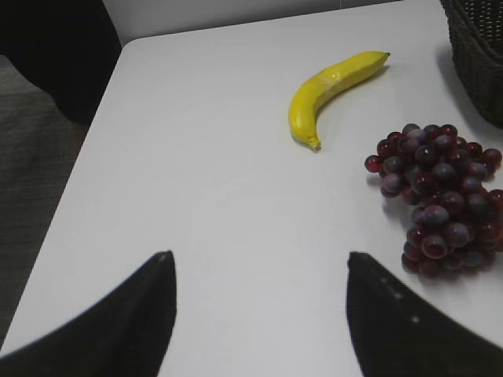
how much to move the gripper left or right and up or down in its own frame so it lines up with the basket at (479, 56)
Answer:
right by 21.0 centimeters; up by 5.1 centimeters
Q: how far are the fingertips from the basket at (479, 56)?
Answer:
35.8 centimeters
